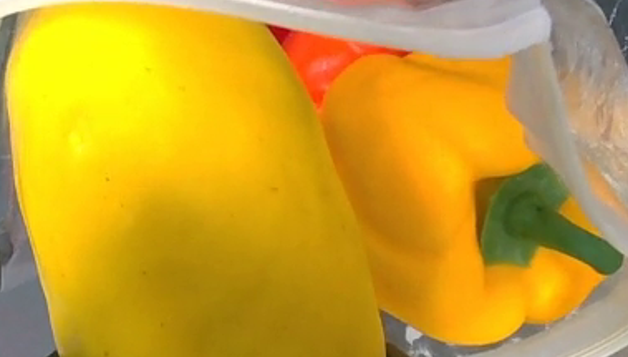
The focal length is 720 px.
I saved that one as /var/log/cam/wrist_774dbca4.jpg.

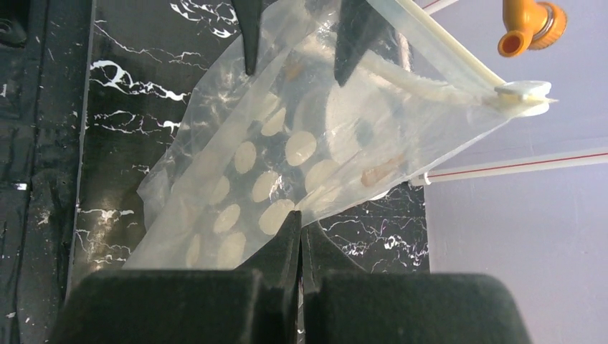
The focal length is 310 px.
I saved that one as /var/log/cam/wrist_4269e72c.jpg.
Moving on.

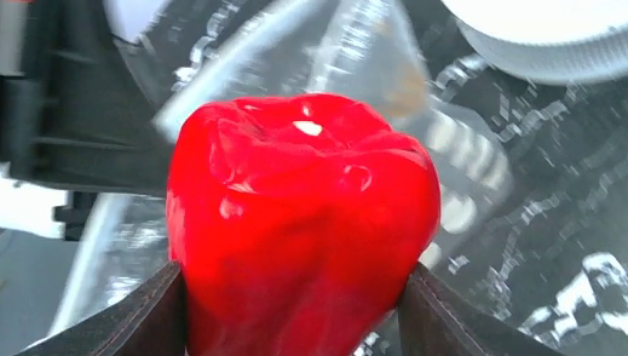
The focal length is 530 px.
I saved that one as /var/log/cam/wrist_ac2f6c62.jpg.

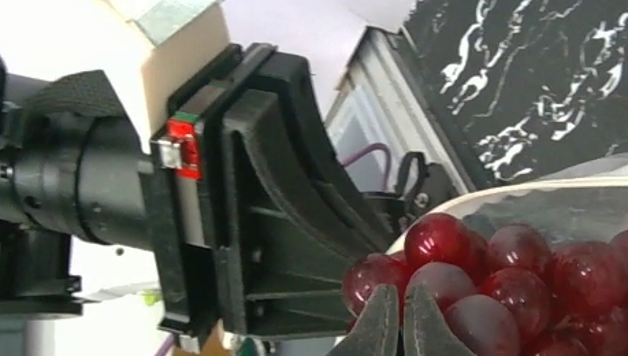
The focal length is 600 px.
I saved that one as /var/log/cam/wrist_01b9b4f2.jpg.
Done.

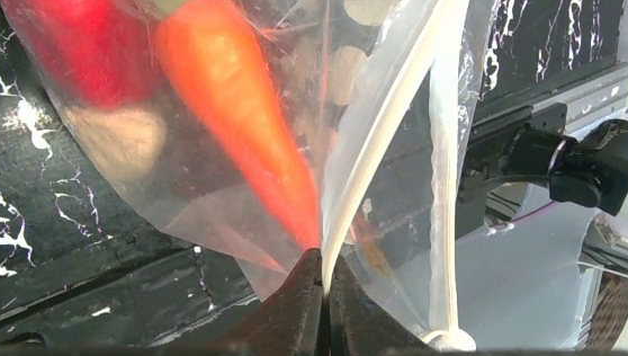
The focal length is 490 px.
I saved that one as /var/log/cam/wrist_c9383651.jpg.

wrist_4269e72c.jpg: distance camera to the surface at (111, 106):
0.29 meters
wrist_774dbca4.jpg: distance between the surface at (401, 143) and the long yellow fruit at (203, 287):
0.08 meters
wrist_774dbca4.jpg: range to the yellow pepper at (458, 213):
0.17 meters
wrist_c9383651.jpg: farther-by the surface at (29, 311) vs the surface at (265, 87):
0.09 meters
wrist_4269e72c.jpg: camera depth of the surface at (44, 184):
0.25 meters
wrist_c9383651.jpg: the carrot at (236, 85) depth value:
0.21 meters
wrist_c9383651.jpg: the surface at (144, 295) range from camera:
0.35 meters
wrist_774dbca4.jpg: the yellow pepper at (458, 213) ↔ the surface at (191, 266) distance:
0.09 meters
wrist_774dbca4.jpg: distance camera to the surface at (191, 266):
0.10 meters
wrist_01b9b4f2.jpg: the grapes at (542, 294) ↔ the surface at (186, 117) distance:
0.11 meters
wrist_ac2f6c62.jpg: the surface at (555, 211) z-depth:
0.37 meters
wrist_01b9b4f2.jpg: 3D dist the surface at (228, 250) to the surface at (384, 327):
0.11 meters
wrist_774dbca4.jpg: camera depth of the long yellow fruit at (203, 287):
0.10 meters
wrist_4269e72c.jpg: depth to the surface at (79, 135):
0.27 meters
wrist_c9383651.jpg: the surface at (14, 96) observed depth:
0.27 meters
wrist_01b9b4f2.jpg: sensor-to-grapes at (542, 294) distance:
0.15 meters
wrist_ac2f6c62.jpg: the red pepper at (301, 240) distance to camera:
0.11 meters
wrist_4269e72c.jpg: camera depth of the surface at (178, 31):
0.35 meters
